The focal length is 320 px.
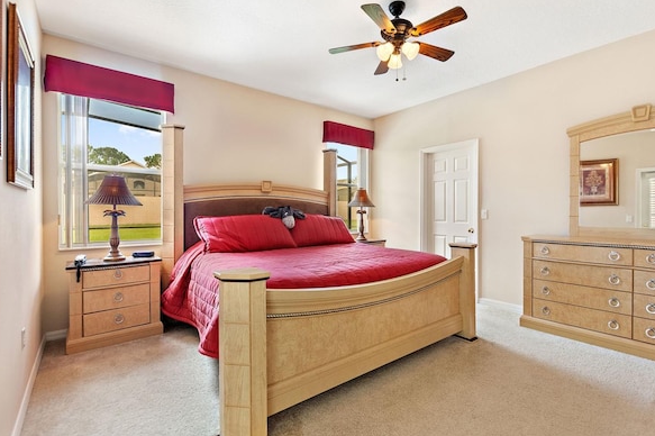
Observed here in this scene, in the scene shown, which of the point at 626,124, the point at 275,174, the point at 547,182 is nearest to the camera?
the point at 626,124

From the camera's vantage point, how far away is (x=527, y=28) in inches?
104

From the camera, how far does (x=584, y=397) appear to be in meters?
1.93

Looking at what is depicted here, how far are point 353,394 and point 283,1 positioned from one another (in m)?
2.74

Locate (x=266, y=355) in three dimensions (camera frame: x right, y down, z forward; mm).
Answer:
(-298, 683, 1638)

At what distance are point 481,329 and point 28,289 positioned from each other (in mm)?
3535

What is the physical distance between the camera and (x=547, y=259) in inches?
118

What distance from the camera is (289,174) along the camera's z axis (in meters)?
4.42

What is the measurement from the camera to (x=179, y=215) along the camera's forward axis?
3327 mm

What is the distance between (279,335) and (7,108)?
169 cm

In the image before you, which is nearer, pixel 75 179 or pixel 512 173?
pixel 75 179

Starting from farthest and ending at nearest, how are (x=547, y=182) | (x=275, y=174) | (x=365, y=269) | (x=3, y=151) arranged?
1. (x=275, y=174)
2. (x=547, y=182)
3. (x=365, y=269)
4. (x=3, y=151)

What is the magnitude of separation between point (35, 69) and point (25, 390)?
2214 mm

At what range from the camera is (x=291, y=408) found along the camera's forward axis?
1890 mm

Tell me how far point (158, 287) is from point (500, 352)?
2.94m

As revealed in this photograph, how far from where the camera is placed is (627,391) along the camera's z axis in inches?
78.5

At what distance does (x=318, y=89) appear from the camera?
13.3ft

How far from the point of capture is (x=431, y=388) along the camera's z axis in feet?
6.70

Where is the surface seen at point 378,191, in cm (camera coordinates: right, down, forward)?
(84, -44, 532)

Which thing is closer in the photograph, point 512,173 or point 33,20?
point 33,20

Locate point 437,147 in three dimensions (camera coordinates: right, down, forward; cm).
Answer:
(152, -97, 439)

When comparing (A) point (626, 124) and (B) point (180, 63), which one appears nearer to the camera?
(A) point (626, 124)

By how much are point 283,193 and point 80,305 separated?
7.58 ft
